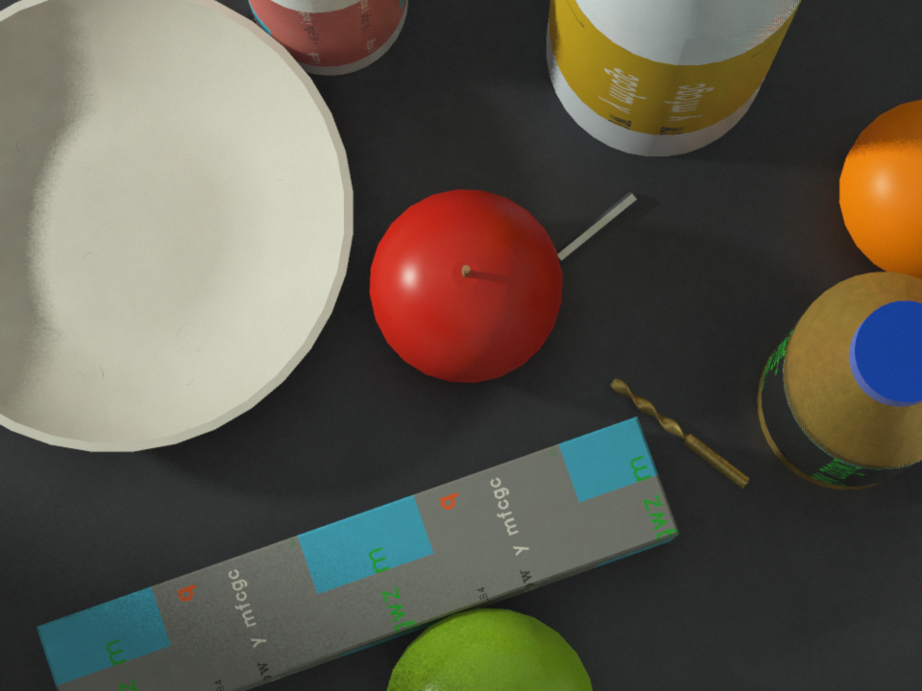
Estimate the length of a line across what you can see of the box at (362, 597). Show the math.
Actual size: about 4.1 cm
Edges: (336, 522), (379, 643)
Size in the image = sqrt((379 - 336)^2 + (643 - 522)^2) = 128 px
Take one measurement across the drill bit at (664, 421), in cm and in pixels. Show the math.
Actual size: about 5.7 cm
Edges: (612, 381), (746, 483)
Size in the image = sqrt((746 - 612)^2 + (483 - 381)^2) = 168 px
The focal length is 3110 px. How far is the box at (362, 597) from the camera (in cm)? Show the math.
Depth = focal length * actual size / size in the image = 3110 * 4.1 / 128 = 99.6 cm
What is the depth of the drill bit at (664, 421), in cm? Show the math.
Depth = focal length * actual size / size in the image = 3110 * 5.7 / 168 = 105.5 cm
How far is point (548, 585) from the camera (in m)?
1.045
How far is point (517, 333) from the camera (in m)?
1.006
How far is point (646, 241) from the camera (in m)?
1.059
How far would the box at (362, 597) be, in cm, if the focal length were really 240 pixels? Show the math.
Depth = focal length * actual size / size in the image = 240 * 4.1 / 128 = 7.7 cm
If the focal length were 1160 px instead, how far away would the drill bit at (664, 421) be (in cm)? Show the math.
Depth = focal length * actual size / size in the image = 1160 * 5.7 / 168 = 39.4 cm
